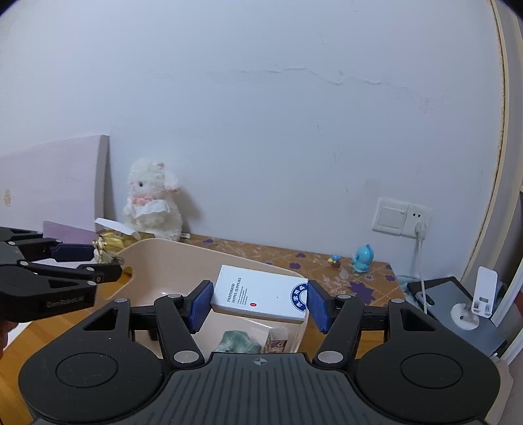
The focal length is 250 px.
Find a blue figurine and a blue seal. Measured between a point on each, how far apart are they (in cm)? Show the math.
Blue figurine: pixel (363, 257), depth ≈ 54.2 cm
Blue seal: pixel (298, 294), depth ≈ 13.5 cm
Difference across the image ≈ 22.5 cm
Depth difference = 54.2 - 13.5 = 40.7 cm
Total distance = √(difference across the image² + depth difference²) = √(22.5² + 40.7²) = 46.5 cm
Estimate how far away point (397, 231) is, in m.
0.578
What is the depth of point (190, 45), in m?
0.469
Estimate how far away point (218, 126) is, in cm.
55.1
